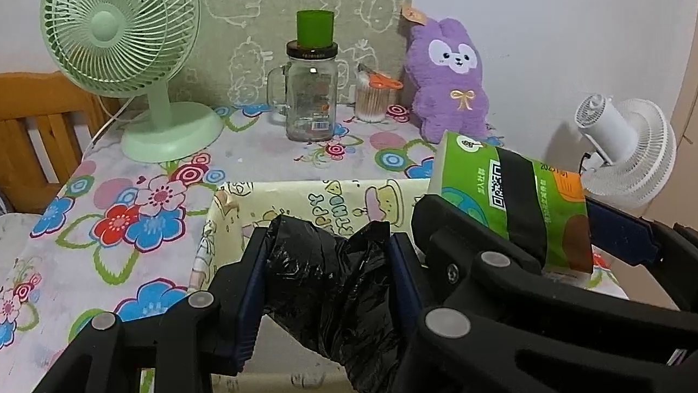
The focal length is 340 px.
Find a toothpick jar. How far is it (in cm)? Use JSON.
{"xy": [371, 97], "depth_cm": 54.0}
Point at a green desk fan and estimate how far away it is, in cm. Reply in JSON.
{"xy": [124, 38], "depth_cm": 30.5}
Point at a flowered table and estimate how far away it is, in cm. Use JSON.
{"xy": [134, 206], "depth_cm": 35.7}
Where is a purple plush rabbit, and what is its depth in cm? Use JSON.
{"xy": [452, 81], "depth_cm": 49.3}
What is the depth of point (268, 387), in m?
0.12
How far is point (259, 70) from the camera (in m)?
0.58
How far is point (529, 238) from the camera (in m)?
0.10
